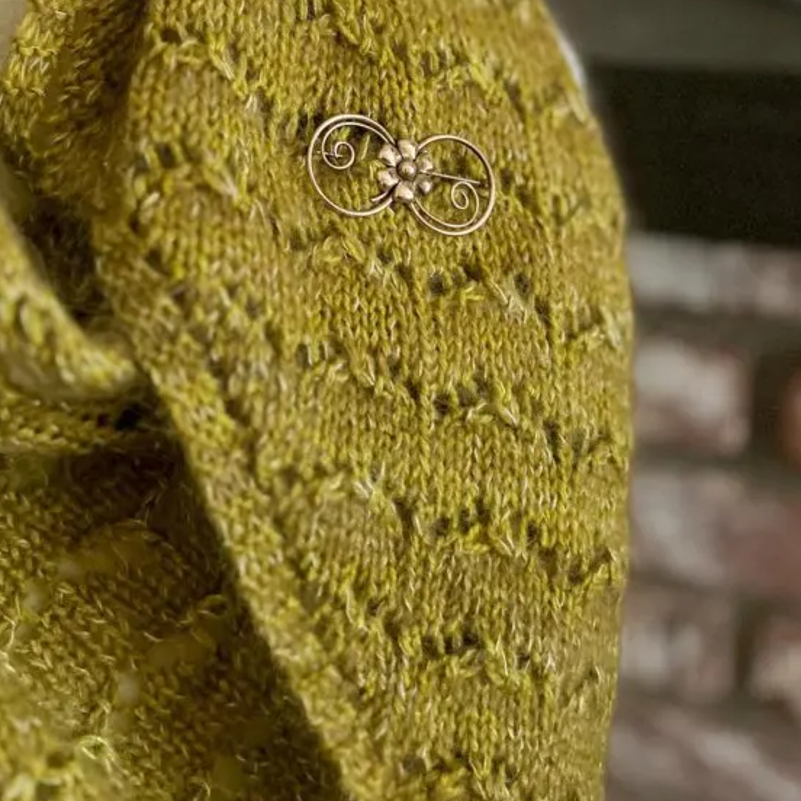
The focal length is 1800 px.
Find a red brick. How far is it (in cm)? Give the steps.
Position in the image: (679, 642)
Edge pixels: (626, 601), (733, 684)
Span in pixels = sqrt((733 - 626)**2 + (684 - 601)**2) = 135 px
Physical span ~ 6.2 cm
Depth = focal length * physical span / span in pixels = 1800 * 6.2 / 135 = 82.7 cm
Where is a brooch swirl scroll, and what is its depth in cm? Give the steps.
Position in the image: (401, 176)
Edge pixels: (309, 151), (494, 198)
Span in pixels = sqrt((494 - 309)**2 + (198 - 151)**2) = 191 px
Physical span ~ 5.7 cm
Depth = focal length * physical span / span in pixels = 1800 * 5.7 / 191 = 53.7 cm
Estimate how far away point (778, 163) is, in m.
0.68
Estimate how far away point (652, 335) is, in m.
0.78
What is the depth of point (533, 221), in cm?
55.3
